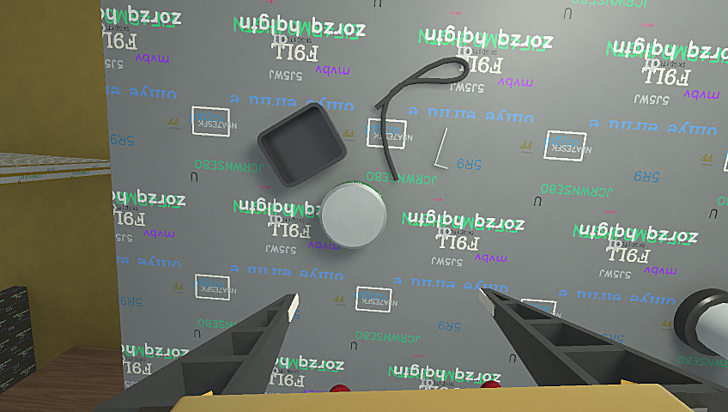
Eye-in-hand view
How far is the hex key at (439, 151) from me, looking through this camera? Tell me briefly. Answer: Roughly 42.5 centimeters from the viewpoint.
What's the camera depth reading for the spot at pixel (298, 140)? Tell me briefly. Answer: Roughly 42.7 centimeters from the viewpoint.
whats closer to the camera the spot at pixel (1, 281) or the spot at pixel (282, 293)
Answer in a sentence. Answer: The spot at pixel (282, 293) sits closer.
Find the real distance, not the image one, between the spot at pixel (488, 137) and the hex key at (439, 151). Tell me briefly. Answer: 6.6 centimeters or so.
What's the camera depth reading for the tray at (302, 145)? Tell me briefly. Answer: Roughly 42.8 centimeters.
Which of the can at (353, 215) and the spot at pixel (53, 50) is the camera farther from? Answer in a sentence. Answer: The spot at pixel (53, 50) is further.
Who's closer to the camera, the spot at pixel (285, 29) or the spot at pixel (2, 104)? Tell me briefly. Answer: The spot at pixel (285, 29), it seems.
